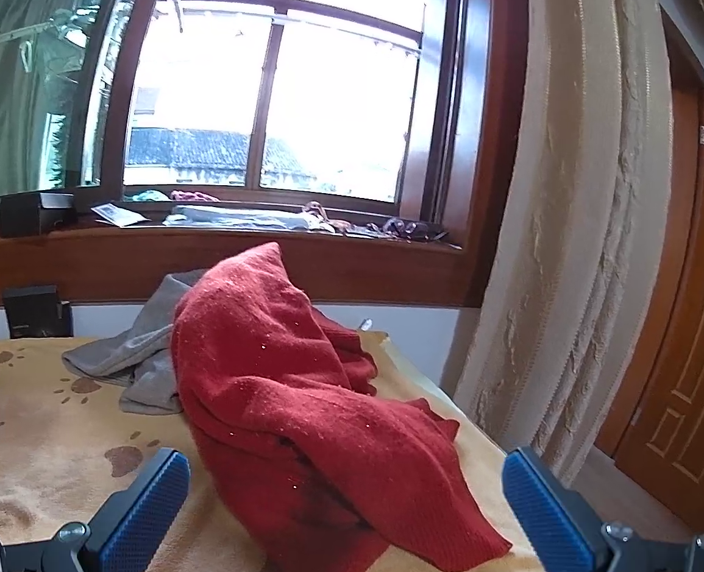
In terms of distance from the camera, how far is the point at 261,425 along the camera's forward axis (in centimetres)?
24.2

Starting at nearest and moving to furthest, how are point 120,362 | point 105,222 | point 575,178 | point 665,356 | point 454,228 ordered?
1. point 120,362
2. point 105,222
3. point 575,178
4. point 454,228
5. point 665,356

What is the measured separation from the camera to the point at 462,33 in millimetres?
667

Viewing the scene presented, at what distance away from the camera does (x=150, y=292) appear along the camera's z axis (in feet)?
1.656

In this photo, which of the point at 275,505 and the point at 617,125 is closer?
the point at 275,505

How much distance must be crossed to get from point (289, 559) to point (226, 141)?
217.6 centimetres

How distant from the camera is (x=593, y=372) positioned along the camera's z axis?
0.715 metres

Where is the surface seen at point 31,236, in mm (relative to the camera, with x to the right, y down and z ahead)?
(-469, -96, 401)

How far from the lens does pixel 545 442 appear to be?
715mm

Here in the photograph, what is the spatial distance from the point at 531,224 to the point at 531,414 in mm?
380

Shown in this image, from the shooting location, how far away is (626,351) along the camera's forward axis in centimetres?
69.4

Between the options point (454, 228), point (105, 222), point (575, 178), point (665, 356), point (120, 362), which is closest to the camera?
point (120, 362)

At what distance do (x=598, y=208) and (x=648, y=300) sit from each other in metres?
0.313

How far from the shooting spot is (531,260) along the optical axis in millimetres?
664

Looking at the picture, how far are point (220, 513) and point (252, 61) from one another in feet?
7.536

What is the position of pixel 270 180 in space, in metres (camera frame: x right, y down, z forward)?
(-0.480, -0.641, 2.152)

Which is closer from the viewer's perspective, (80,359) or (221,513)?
(221,513)

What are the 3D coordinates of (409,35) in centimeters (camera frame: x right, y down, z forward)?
(39.1, -174.6, 214.2)

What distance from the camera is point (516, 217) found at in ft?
2.108

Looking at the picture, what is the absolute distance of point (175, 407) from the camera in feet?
1.081

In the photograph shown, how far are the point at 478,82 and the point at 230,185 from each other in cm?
172.3

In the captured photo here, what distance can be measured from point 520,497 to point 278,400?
19.5 centimetres
